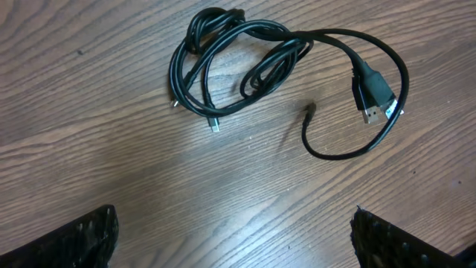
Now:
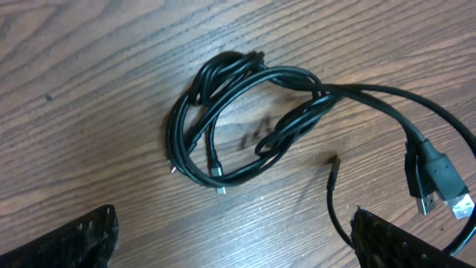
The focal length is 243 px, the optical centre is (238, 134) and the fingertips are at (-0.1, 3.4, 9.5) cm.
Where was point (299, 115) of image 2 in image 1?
[271, 54]
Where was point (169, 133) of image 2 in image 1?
[171, 71]
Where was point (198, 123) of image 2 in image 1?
[194, 67]
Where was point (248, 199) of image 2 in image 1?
[238, 138]
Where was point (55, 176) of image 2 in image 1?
[84, 114]
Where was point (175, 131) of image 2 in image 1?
[175, 68]
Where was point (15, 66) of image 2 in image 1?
[55, 28]
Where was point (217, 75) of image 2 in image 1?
[206, 26]
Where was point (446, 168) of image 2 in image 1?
[378, 81]
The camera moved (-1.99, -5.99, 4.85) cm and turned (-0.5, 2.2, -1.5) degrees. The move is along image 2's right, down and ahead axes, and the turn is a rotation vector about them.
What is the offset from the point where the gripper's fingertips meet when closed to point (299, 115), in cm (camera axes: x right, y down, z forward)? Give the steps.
Match in image 1: (271, 54)
Lens distortion: small
Corrected for the turn = (271, 54) rotated by (0.5, -2.2, 1.5) degrees = (264, 53)
Shift in y = 53 - 115 = -62 px
Pixels from centre = 53 - 134 = -81 px
Depth = (focal length · move down - pixels from centre · move ahead) / shift = (243 · (-5.99) - (-81) · 4.85) / (-62) = (-1455.57 - (-392.85)) / (-62) = -1062.72 / (-62) = 17.1 cm
Right of the camera = (x - centre x) · depth / focal length = (299 - 238) · 17.1 / 243 = 4.3 cm
Down from the camera = (y - centre y) · depth / focal length = (115 - 134) · 17.1 / 243 = -1.3 cm
From the fingertips = (right, down, depth) - fingertips = (4.3, -1.3, 17.1) - (-0.1, 3.4, 9.5) = (4.4, -4.7, 7.6) cm
Between the fingers? no
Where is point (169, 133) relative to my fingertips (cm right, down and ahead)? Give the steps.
Match in image 1: (171, 71)
Lens distortion: small
Corrected for the turn = (171, 71) rotated by (0.5, -2.2, 1.5) degrees = (162, 66)
Shift in y = 66 - 133 = -67 px
Pixels from centre = 66 - 134 = -68 px
Depth = (focal length · move down - pixels from centre · move ahead) / shift = (243 · (-5.99) - (-68) · 4.85) / (-67) = (-1455.57 - (-329.8)) / (-67) = -1125.77 / (-67) = 16.8 cm
Right of the camera = (x - centre x) · depth / focal length = (169 - 238) · 16.8 / 243 = -4.8 cm
Down from the camera = (y - centre y) · depth / focal length = (133 - 134) · 16.8 / 243 = -0.1 cm
From the fingertips = (right, down, depth) - fingertips = (-4.8, -0.1, 16.8) - (-0.1, 3.4, 9.5) = (-4.7, -3.5, 7.3) cm
Between the fingers? no
